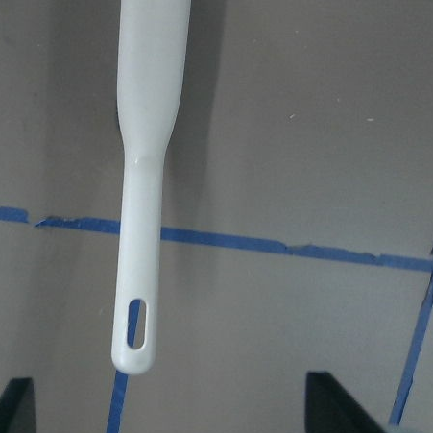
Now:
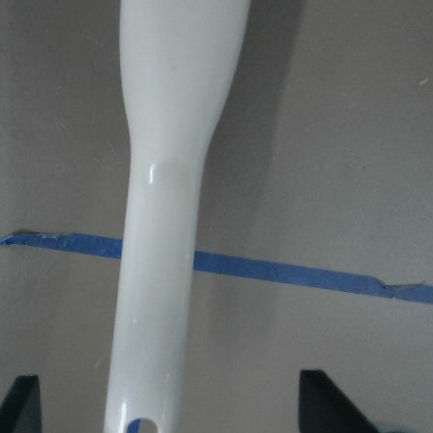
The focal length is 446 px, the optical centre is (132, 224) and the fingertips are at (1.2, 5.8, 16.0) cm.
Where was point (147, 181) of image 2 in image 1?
[134, 171]
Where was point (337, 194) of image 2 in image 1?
[249, 186]
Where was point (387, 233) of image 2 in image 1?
[283, 211]
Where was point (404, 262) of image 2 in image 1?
[297, 230]
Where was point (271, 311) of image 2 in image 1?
[215, 267]
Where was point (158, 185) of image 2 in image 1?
[141, 174]
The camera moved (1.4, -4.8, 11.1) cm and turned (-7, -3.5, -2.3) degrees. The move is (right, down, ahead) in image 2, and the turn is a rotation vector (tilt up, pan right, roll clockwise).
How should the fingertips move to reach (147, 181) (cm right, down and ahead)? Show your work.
In image 1: (134, 171)
Lens distortion: small
With the camera's turn undone = (134, 171) rotated by (7, 3.5, 2.3) degrees = (165, 115)
Disparity in y = 115 - 181 = -66 px
Pixels from centre = 115 - 224 = -109 px
Depth = (focal length * move down - pixels from centre * move ahead) / disparity = (446 * (-4.8) - (-109) * 11.1) / (-66) = (-2140.8 - (-1209.9)) / (-66) = -930.9 / (-66) = 14.1 cm
Right of the camera = (x - centre x) * depth / focal length = (147 - 132) * 14.1 / 446 = 0.5 cm
Down from the camera = (y - centre y) * depth / focal length = (181 - 224) * 14.1 / 446 = -1.4 cm
From the fingertips = (right, down, depth) - fingertips = (0.5, -1.4, 14.1) - (1.2, 5.8, 16.0) = (-0.7, -7.2, -1.9) cm
Is that point where the fingertips would close? no
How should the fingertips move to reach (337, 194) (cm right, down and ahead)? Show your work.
In image 1: (249, 186)
Lens distortion: small
With the camera's turn undone = (249, 186) rotated by (7, 3.5, 2.3) degrees = (284, 135)
Disparity in y = 135 - 194 = -59 px
Pixels from centre = 135 - 224 = -89 px
Depth = (focal length * move down - pixels from centre * move ahead) / disparity = (446 * (-4.8) - (-89) * 11.1) / (-59) = (-2140.8 - (-987.9)) / (-59) = -1152.9 / (-59) = 19.5 cm
Right of the camera = (x - centre x) * depth / focal length = (337 - 132) * 19.5 / 446 = 9.0 cm
Down from the camera = (y - centre y) * depth / focal length = (194 - 224) * 19.5 / 446 = -1.3 cm
From the fingertips = (right, down, depth) - fingertips = (9.0, -1.3, 19.5) - (1.2, 5.8, 16.0) = (7.8, -7.1, 3.5) cm
Is that point where the fingertips would close? no
